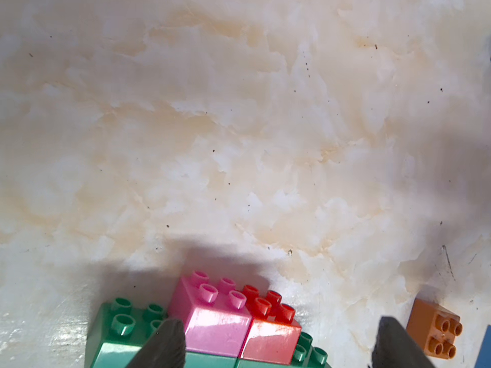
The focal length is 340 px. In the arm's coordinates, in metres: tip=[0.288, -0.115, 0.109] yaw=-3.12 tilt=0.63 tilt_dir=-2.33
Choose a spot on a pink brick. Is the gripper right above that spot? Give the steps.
Pink brick: pixel (209, 306)
Spot straight below the gripper: (193, 243)
Error right in the image ≈ 0.001 m
Error up in the image ≈ -0.019 m
Image right, in the arm's axes = (cos(yaw), sin(yaw)) = (cos(-3.12), sin(-3.12)) = (-1.000, -0.022)
Image up, in the arm's axes = (-sin(yaw), cos(yaw)) = (0.022, -1.000)
Move = error right * image right + error up * image up = 0.001 * (-1.000, -0.022) + (-0.019) * (0.022, -1.000) = (-0.001, 0.019) m
Goal = tip + move = (0.288, -0.115) + (-0.001, 0.019) = (0.287, -0.096) m
Distance to move = sqrt((-0.001)^2 + 0.019^2) = 0.019 m
Lined up (within 0.02 m)? 0.019 < 0.02, so yes
